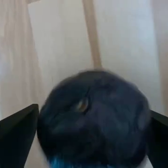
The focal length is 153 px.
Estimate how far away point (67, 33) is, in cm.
11.2
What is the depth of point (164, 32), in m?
0.098
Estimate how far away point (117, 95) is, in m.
0.074
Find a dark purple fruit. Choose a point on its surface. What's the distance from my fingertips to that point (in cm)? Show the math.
Where the fingertips would meet: pixel (86, 110), depth ~ 10.9 cm
Dark purple fruit: pixel (92, 116), depth ~ 7.1 cm
Ahead = object depth - fingertip depth = 7.1 - 10.9 = -3.8 cm
Right of the fingertips ~ -0.1 cm
Down from the fingertips ~ -0.4 cm
Distance = sqrt(ahead**2 + right**2 + down**2) = sqrt((-3.8)**2 + (-0.1)**2 + (-0.4)**2) = 3.8 cm
